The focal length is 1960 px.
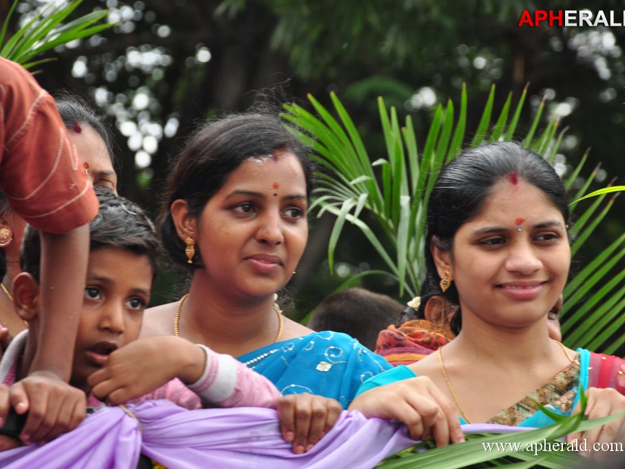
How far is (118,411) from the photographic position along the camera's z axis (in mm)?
3862

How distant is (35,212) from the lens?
162 inches

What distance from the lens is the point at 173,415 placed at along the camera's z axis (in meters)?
3.99

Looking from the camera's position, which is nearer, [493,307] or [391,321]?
[493,307]

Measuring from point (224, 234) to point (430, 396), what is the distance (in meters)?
1.49

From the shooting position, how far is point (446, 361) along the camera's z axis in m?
5.54

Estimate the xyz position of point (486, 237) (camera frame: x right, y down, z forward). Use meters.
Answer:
(0.48, 0.01, 5.42)

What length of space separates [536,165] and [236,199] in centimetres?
88

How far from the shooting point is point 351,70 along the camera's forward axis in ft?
47.9

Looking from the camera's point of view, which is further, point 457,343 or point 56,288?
point 457,343

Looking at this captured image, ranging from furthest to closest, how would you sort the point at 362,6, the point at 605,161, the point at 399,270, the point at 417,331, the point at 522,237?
the point at 605,161 → the point at 362,6 → the point at 399,270 → the point at 417,331 → the point at 522,237

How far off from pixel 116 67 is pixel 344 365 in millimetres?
11431

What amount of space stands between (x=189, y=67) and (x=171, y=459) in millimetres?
13382

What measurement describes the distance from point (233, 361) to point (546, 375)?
53.1 inches

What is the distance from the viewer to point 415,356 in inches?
233

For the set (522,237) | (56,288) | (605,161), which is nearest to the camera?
(56,288)

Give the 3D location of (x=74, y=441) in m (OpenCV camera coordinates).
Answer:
(-0.45, 0.39, 3.74)

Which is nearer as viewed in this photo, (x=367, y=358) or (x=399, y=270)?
(x=367, y=358)

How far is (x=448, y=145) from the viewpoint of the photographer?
9.56m

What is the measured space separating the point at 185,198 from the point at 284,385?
2.94 feet

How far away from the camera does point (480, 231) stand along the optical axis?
5.43m

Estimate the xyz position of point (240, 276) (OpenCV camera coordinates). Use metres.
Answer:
(-0.21, 0.12, 5.67)

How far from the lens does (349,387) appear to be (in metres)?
5.42
